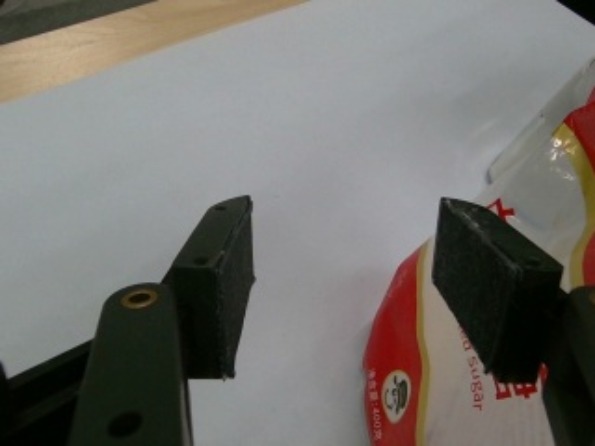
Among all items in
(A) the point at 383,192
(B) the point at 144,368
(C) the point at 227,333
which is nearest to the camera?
(B) the point at 144,368

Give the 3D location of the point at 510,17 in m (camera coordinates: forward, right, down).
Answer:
(0.468, 0.252, -0.243)

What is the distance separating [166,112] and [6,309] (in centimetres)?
16.1

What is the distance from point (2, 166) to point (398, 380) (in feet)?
0.845

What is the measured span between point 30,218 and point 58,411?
207mm

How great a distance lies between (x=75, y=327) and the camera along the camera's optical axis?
207 millimetres

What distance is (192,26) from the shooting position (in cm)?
38.0

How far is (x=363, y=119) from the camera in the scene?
1.082 feet

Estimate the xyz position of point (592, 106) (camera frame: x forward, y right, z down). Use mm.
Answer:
(132, 98, -39)

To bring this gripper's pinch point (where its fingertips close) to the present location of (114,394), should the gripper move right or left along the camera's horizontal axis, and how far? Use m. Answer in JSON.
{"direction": "left", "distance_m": 0.036}

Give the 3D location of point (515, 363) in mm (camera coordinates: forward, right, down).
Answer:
(77, 42, 27)

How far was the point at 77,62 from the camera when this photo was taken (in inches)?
12.92

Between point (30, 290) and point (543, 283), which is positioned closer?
point (543, 283)

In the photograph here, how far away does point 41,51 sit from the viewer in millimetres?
327

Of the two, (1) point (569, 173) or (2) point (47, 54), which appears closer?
(1) point (569, 173)

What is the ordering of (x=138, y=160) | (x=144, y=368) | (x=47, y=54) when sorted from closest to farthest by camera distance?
(x=144, y=368) → (x=138, y=160) → (x=47, y=54)

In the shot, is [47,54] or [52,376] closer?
[52,376]

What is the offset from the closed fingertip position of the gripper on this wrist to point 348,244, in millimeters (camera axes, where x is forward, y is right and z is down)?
(153, 22, 12)

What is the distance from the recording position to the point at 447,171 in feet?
1.043

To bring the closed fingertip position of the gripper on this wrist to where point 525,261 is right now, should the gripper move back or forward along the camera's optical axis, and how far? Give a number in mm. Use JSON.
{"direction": "back", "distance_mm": 38}

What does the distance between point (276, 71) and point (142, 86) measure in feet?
0.353

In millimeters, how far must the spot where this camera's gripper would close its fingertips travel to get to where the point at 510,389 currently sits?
75

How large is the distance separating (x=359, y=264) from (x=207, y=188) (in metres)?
0.111

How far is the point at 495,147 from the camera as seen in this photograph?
345mm

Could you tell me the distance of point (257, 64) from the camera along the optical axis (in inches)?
13.36

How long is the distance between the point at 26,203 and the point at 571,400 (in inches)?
10.62

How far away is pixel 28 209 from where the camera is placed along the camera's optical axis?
0.776 feet
